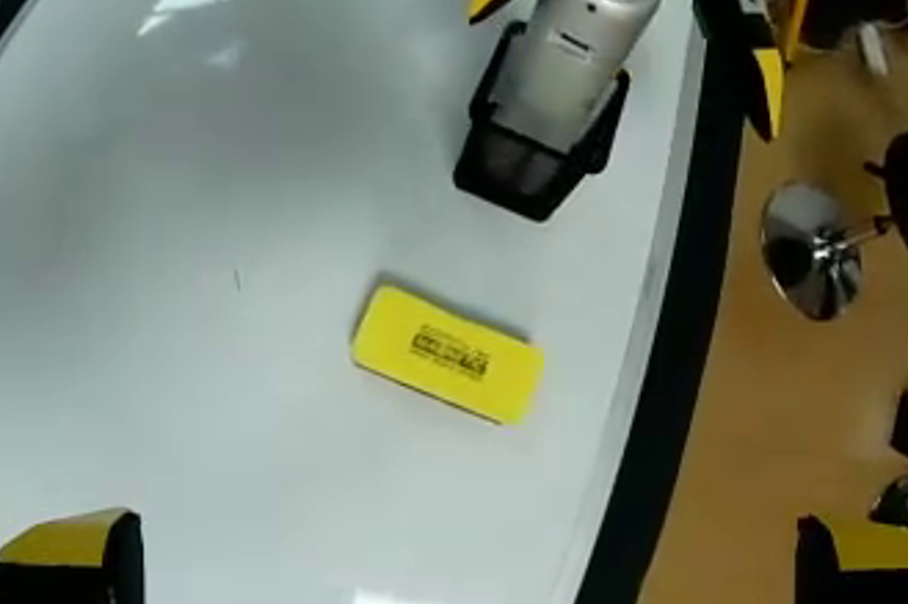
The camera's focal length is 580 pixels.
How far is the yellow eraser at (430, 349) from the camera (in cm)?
33.9
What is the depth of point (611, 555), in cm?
35.2
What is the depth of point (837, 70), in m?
1.605
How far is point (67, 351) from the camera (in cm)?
31.9
